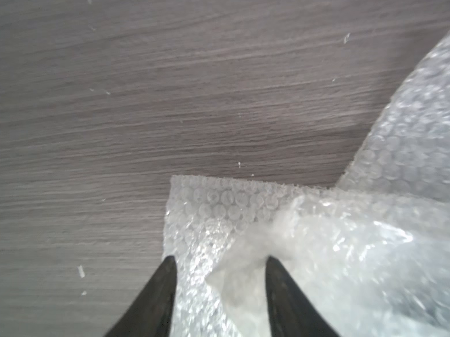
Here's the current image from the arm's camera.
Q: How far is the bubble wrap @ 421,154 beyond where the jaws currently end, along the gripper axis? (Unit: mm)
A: 47 millimetres
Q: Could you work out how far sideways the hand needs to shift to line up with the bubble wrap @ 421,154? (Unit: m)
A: 0.130 metres right
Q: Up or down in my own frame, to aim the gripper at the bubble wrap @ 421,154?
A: up
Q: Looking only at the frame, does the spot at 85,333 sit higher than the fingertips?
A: no
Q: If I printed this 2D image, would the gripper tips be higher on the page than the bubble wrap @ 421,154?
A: no
